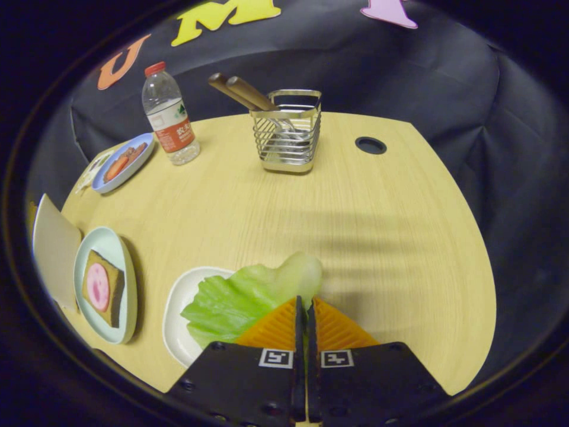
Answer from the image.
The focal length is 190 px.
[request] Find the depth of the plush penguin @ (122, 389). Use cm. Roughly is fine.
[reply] not in this picture
[request] If I'm looking through this camera, how far away is the white tray @ (179, 308)? Use cm. Roughly is fine.
[reply] 15 cm
[request] Length of the straight line joining pixel (252, 165) and the wooden table @ (376, 237)? Use cm. Roughly is fine.
[reply] 21 cm
